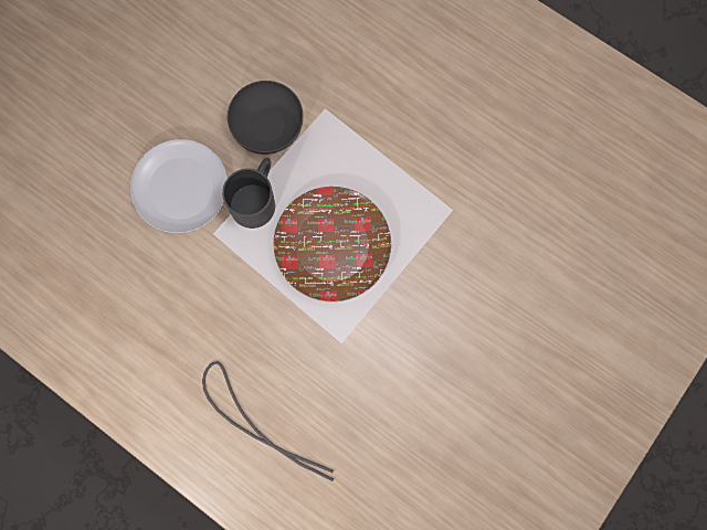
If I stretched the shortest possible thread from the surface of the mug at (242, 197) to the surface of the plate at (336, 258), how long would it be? 1.5 cm
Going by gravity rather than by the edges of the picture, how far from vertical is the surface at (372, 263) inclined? 69 deg
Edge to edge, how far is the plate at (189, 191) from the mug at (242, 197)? 0.6 cm
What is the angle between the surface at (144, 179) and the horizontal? 21 deg
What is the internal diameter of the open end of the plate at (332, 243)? 20.1 cm
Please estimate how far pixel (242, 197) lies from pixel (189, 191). 9.6 cm
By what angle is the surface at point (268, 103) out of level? 28 deg
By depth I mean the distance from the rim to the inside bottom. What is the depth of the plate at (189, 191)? 1.6 cm
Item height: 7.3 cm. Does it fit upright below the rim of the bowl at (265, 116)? No
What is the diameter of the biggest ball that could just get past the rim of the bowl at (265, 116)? 12.8 cm
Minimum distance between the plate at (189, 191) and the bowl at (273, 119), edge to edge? 4.4 cm
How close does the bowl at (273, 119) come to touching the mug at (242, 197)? 1.3 cm
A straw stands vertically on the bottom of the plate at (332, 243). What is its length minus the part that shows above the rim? 1.7 cm
